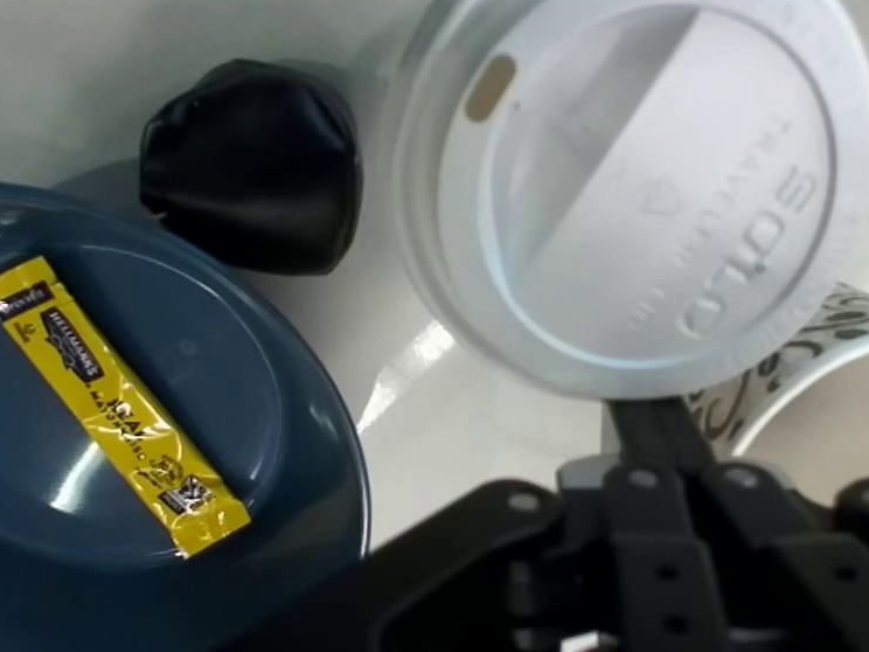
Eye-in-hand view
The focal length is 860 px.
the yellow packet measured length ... 10.6 centimetres.
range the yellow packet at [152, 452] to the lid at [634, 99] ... 20.0 centimetres.
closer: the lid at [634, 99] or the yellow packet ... The lid.
